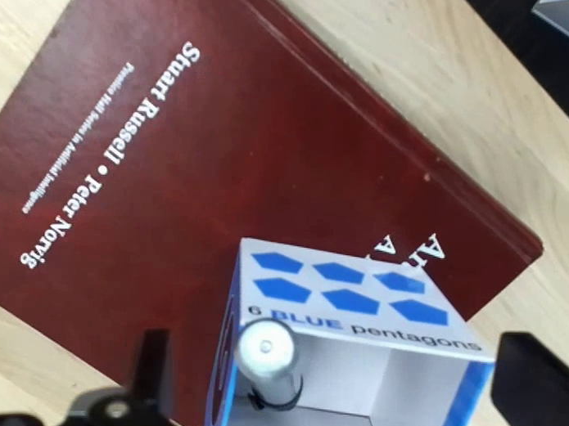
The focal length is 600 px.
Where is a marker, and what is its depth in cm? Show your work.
Location: (268, 361)
Edge pixels: (238, 368), (297, 360)
Size in the image = sqrt((297 - 238)**2 + (368 - 360)**2) = 60 px
Physical size ~ 1.8 cm
Distance from the camera = focal length * physical size / size in the image = 600 * 1.8 / 60 = 18.0 cm
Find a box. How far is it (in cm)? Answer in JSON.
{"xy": [349, 300], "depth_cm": 23.9}
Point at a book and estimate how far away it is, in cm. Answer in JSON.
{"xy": [187, 172], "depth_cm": 27.9}
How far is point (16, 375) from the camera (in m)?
0.364
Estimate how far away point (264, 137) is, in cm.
27.2
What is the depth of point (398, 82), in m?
0.298
